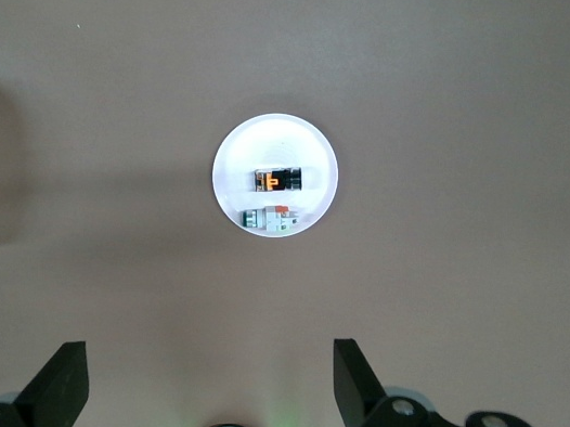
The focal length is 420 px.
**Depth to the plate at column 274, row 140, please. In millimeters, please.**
624 mm

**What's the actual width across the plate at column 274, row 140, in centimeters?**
18.5 cm

